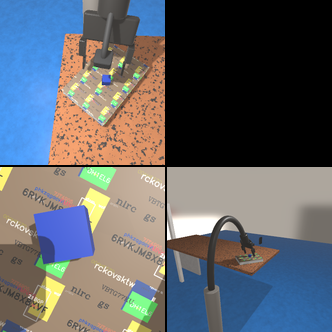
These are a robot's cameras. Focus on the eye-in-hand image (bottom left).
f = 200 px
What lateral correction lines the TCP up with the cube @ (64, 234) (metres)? I'd say 0.015m left.
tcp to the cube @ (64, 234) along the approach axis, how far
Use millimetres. 16mm or so.
